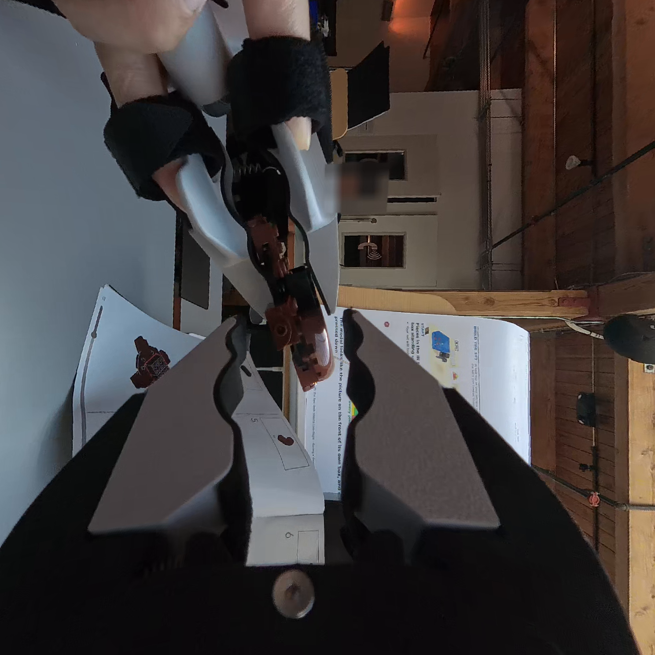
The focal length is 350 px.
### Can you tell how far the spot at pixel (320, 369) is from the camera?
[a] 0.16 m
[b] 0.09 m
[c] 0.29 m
a

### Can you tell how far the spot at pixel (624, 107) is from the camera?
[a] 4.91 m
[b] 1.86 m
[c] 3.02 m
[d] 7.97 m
c

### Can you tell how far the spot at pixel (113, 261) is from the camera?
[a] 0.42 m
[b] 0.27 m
b

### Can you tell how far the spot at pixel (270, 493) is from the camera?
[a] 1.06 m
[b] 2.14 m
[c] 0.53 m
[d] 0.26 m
d

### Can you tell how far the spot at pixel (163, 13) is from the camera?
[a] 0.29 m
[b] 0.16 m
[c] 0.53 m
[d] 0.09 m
d

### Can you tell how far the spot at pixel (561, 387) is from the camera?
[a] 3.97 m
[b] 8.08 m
a

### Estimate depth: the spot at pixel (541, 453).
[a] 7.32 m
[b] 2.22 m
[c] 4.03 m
c

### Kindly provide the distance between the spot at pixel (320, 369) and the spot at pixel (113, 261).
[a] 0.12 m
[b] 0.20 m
b

